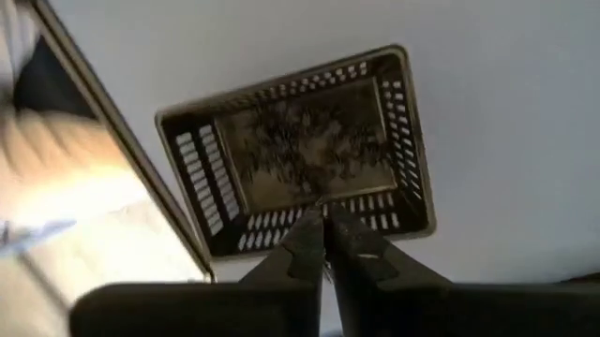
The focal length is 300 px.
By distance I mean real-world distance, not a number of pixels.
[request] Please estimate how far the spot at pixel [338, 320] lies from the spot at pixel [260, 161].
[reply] 6.5 inches
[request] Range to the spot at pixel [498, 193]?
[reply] 8.6 inches
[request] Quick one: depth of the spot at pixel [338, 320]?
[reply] 11.0 inches
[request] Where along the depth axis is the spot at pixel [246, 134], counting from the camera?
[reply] 9.4 inches
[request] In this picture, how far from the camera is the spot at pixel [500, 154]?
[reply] 8.3 inches
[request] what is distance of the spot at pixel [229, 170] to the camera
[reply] 9.8 inches
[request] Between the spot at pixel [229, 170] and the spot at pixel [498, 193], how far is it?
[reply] 8.0 inches
